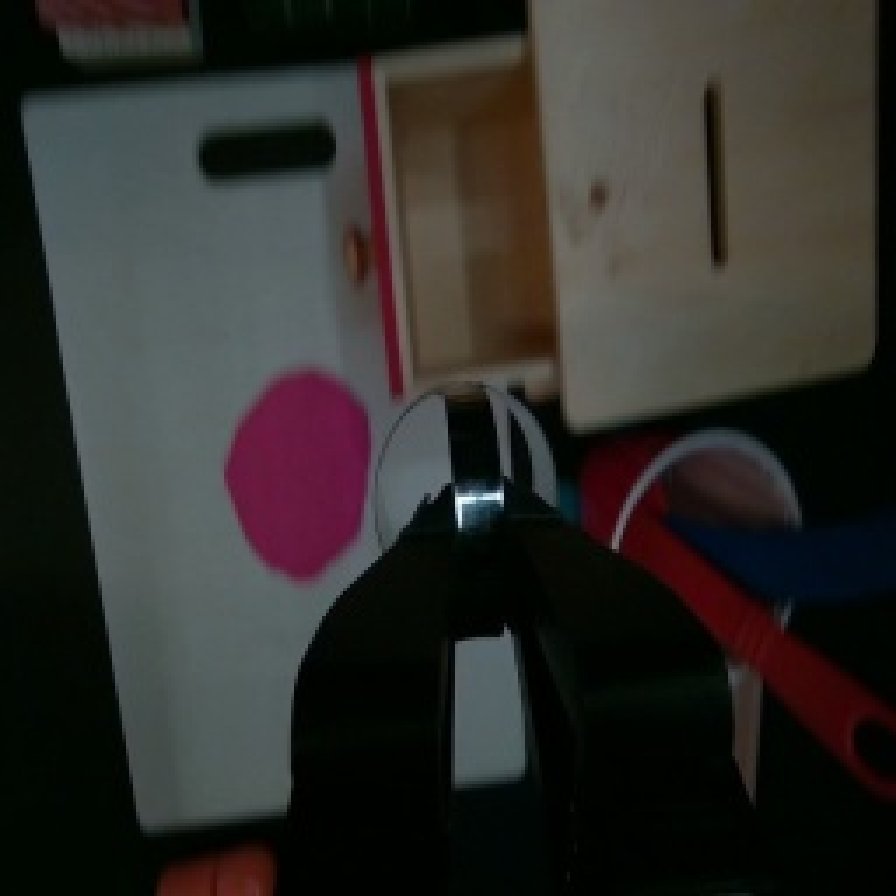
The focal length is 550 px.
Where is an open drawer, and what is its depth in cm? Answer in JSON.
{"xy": [456, 218], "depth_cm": 33.1}
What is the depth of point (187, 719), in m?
0.37
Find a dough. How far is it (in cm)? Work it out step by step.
Position in the image: (302, 463)
Opposite edges: (228, 455), (364, 489)
Apparent span = √((364 − 228)² + (489 − 455)²) = 140 px
True span ≈ 8.7 cm
Depth = focal length × true span / apparent span = 550 × 8.7 / 140 = 34.2 cm
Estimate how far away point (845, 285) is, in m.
0.24
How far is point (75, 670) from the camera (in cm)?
35.6
